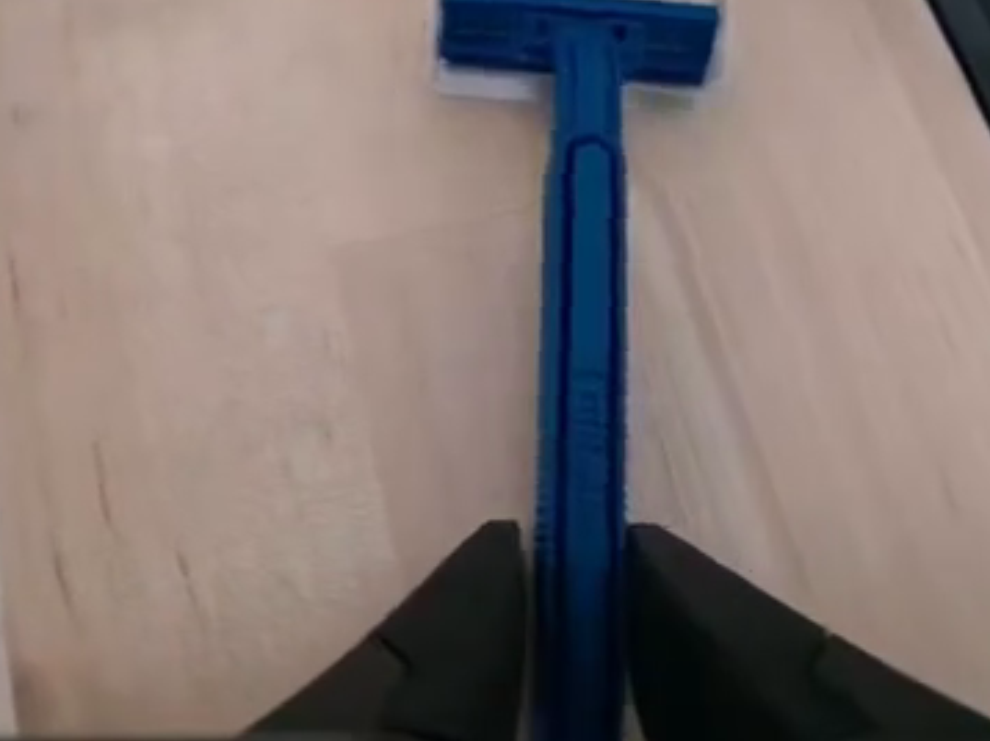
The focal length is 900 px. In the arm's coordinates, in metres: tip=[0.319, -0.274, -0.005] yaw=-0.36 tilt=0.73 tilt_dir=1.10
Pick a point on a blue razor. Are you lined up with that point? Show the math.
Blue razor: pixel (579, 380)
Going straight down, the gripper lands at: (574, 571)
Offset right in the picture ~ -0.001 m
Offset up in the picture ~ 0.020 m
Picture right, in the arm's axes = (cos(yaw), sin(yaw)) = (cos(-0.36), sin(-0.36)) = (0.936, -0.352)
Picture up, in the arm's axes = (-sin(yaw), cos(yaw)) = (0.352, 0.936)
Move = offset right * picture right + offset up * picture up = -0.001 * (0.936, -0.352) + 0.020 * (0.352, 0.936) = (0.006, 0.019) m
New position = tip + move = (0.319, -0.274) + (0.006, 0.019) = (0.325, -0.255) m
Length of the move = sqrt(0.006**2 + 0.019**2) = 0.01992 m
Lined up (within 0.02 m)? 0.01992 < 0.02, so yes
